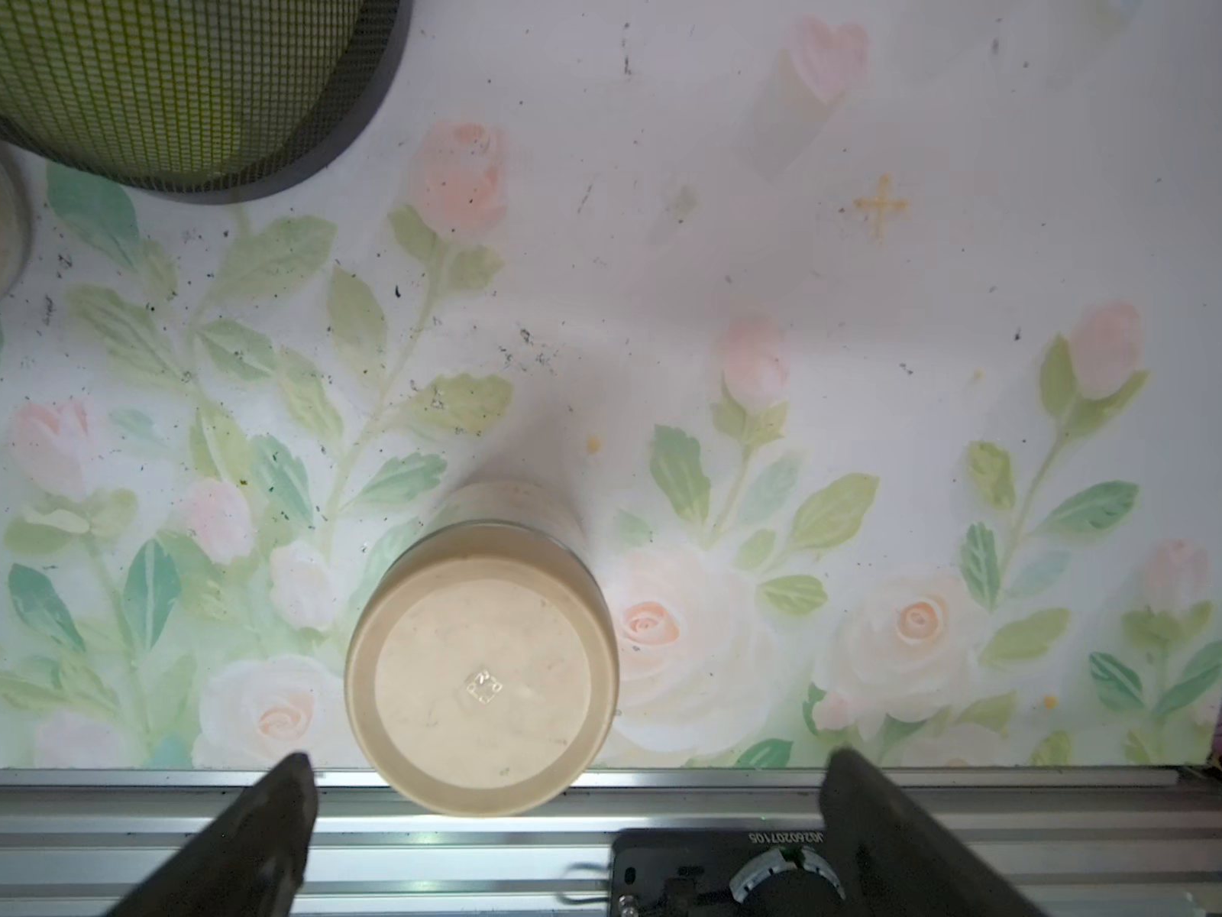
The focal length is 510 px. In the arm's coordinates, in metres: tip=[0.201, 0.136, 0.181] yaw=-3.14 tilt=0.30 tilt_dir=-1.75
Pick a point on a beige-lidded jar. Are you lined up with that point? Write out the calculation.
Beige-lidded jar: at (483, 651)
Spot straight below the gripper: (562, 628)
Gap right in the image ≈ -0.023 m
Gap up in the image ≈ -0.007 m
Image right, in the arm's axes = (cos(yaw), sin(yaw)) = (cos(-3.14), sin(-3.14)) = (-1.000, -0.002)
Image up, in the arm's axes = (-sin(yaw), cos(yaw)) = (0.002, -1.000)
Move = gap right × image right + gap up × image up = -0.023 × (-1.000, -0.002) + (-0.007) × (0.002, -1.000) = (0.023, 0.007) m
Target = tip + move = (0.201, 0.136) + (0.023, 0.007) = (0.224, 0.143) m
Distance to move = √(0.023² + 0.007²) = 0.024 m
Lined up (within 0.02 m)? 0.024 ≥ 0.02, so no
